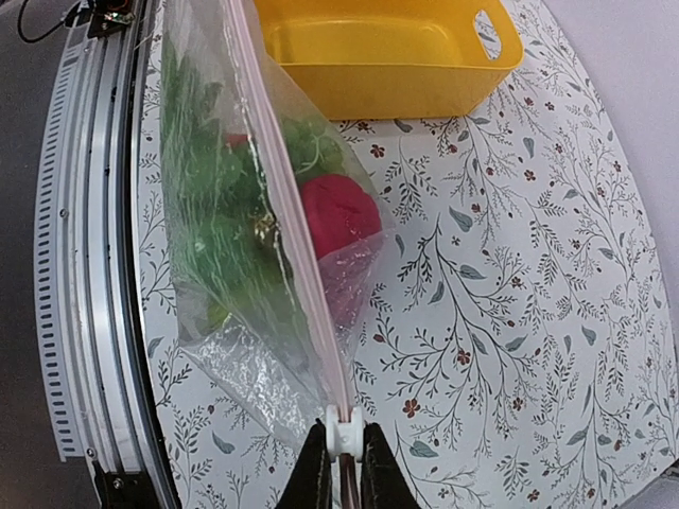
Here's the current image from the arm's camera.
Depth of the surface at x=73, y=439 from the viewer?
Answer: 28.7 cm
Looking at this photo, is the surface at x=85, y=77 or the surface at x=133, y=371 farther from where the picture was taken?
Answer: the surface at x=85, y=77
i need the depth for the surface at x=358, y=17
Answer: 43.5 cm
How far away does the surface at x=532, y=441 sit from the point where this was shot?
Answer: 33.5 cm
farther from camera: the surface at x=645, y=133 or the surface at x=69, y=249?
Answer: the surface at x=645, y=133
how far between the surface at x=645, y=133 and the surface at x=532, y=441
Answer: 48.4 cm
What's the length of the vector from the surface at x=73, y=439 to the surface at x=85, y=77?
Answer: 47.4 cm
